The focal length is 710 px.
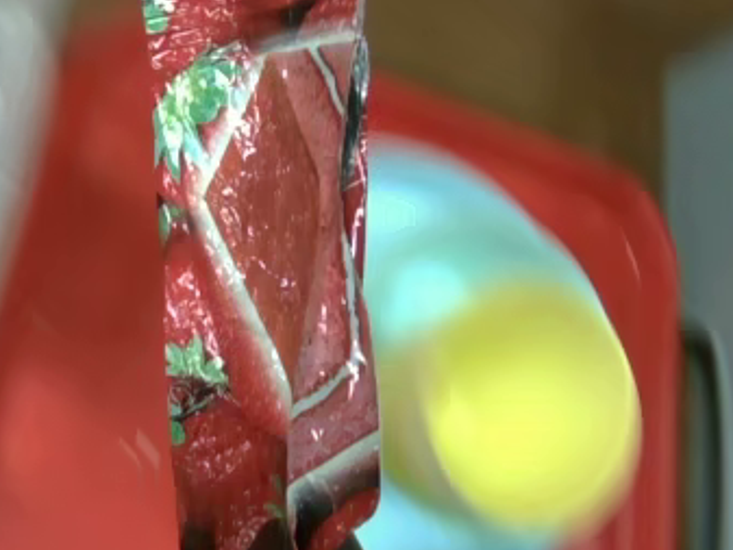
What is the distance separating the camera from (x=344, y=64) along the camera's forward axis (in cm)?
9.7

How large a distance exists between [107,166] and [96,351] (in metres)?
0.074

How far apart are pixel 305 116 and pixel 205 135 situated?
0.014 metres

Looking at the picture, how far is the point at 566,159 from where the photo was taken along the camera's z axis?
351 mm

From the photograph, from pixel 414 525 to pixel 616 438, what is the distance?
0.094 m

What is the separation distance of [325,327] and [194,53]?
4.3 cm

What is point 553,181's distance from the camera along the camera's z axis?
1.160 feet

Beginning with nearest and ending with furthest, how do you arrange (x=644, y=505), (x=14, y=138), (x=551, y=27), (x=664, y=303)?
(x=14, y=138) → (x=644, y=505) → (x=664, y=303) → (x=551, y=27)

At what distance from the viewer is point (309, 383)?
93 millimetres

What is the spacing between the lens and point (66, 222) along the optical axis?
0.259 metres

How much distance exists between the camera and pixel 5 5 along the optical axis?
0.868 ft

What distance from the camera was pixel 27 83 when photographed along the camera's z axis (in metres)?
0.262

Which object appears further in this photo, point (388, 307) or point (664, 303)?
point (664, 303)

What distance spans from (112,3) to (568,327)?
0.731ft

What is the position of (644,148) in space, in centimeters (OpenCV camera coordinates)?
(14.8, -6.7, 39.3)

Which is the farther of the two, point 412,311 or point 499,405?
point 412,311

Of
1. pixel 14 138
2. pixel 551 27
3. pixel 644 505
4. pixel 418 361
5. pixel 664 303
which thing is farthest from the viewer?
pixel 551 27

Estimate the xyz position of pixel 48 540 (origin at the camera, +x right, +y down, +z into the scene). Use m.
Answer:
(-0.108, 0.091, 0.229)

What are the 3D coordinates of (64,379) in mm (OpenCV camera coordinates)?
(-109, 37, 244)

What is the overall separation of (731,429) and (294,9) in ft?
0.975

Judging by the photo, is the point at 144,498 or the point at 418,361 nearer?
the point at 418,361

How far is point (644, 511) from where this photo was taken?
1.058 feet

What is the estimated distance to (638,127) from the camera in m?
0.396
